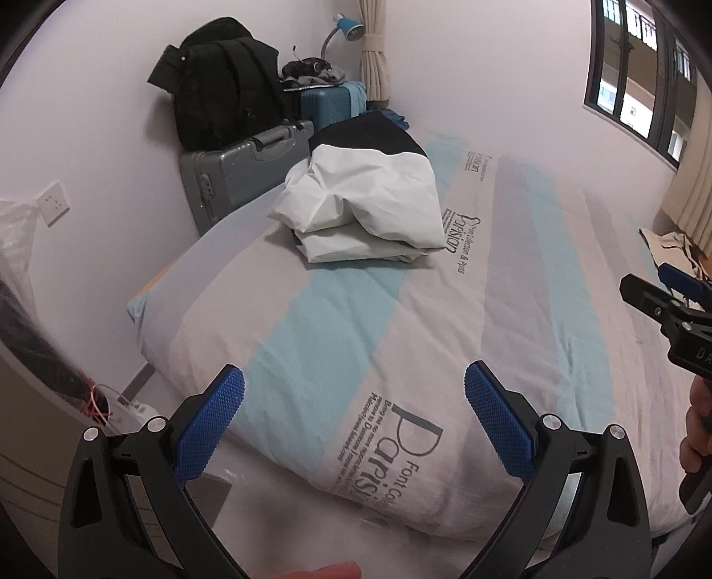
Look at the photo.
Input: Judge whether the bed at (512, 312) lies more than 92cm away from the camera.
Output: no
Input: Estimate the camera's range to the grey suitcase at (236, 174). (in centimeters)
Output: Somewhere near 65.6cm.
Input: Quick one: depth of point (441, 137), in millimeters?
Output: Maybe 1054mm.
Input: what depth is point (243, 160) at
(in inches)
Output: That's 25.9in.
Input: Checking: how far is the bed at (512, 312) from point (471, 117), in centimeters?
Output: Straight line: 106.4cm.
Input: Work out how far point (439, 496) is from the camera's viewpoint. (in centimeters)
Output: Depth: 21.8cm.
